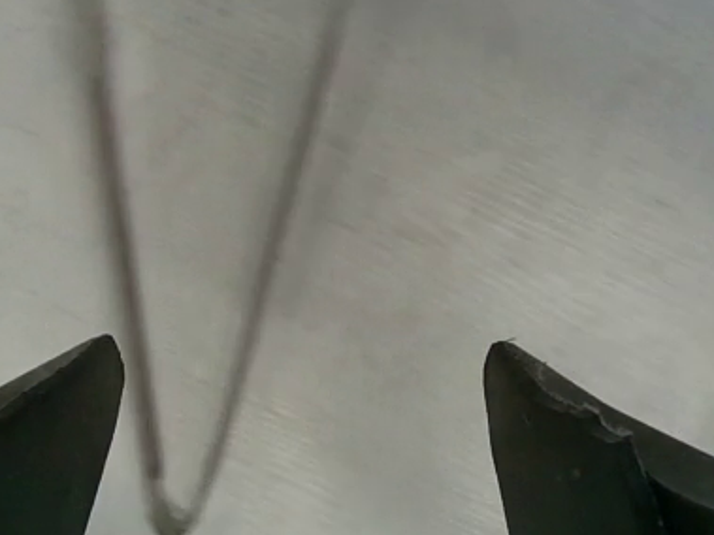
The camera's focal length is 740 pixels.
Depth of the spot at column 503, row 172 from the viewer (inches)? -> 12.4 inches
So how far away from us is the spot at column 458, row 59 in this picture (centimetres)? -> 31.2 centimetres
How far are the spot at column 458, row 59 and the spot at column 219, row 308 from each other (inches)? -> 5.7 inches
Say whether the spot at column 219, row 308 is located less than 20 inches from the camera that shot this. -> yep
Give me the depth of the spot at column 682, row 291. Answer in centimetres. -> 31.6 centimetres
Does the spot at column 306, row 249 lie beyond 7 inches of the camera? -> yep
